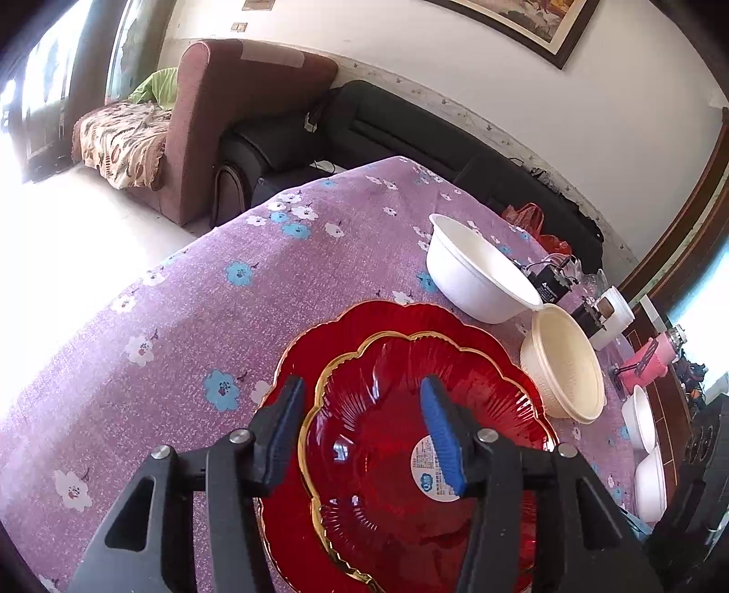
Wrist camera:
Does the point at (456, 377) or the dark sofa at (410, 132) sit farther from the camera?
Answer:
the dark sofa at (410, 132)
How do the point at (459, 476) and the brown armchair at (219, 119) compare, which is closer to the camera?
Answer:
the point at (459, 476)
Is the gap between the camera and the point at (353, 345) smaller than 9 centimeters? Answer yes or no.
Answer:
no
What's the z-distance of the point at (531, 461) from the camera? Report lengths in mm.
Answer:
62 millimeters
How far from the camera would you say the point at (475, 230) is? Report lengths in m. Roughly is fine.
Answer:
0.47 meters
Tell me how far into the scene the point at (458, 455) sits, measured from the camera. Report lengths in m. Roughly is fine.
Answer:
0.07 meters
